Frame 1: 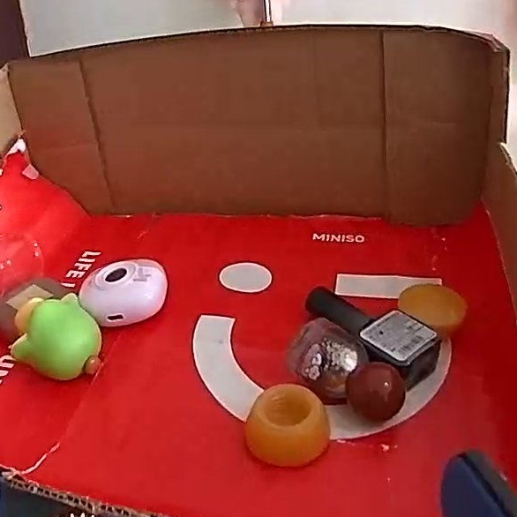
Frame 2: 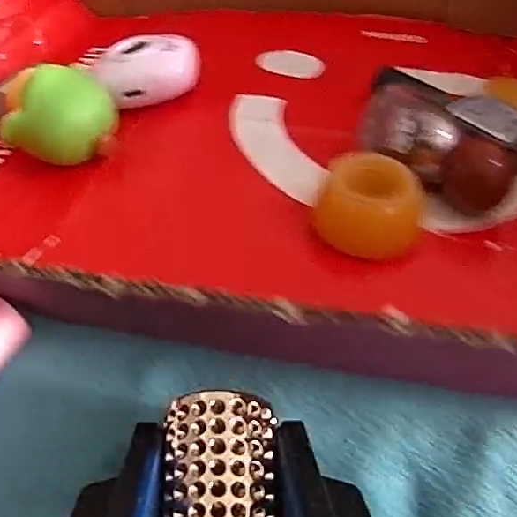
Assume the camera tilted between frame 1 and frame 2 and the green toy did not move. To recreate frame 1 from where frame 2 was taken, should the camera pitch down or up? Up
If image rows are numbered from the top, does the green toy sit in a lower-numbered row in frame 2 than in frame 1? Yes
